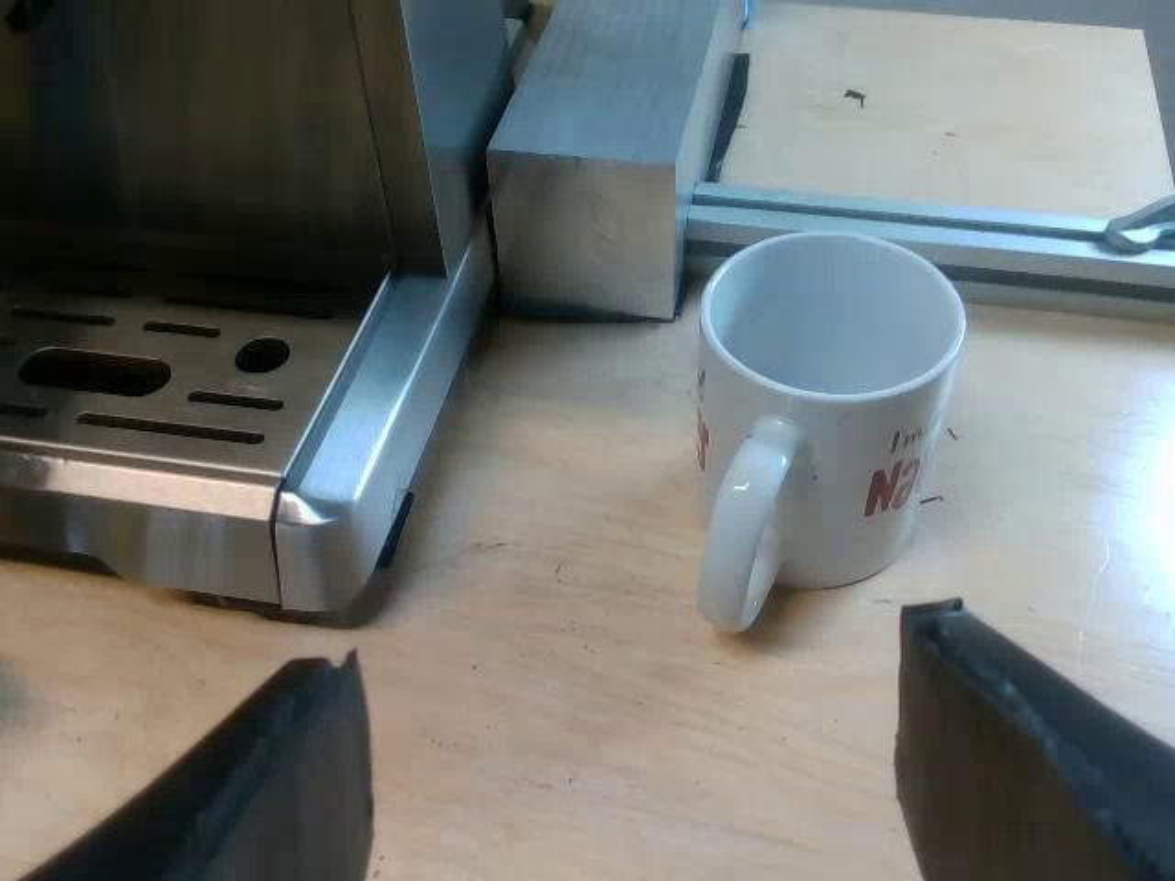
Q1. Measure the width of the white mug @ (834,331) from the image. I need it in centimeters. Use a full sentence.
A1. To fit around the white mug @ (834,331), the fingers should spread 7.6 cm.

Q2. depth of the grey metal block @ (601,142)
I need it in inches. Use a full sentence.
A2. Looking through the camera, the grey metal block @ (601,142) is about 17.5 in away.

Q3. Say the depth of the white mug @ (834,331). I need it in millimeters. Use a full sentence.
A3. The white mug @ (834,331) appears at a camera distance of 397 mm.

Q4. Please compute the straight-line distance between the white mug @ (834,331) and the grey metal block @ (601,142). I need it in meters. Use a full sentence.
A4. As the crow flies, the white mug @ (834,331) to the grey metal block @ (601,142) is 0.125 m.

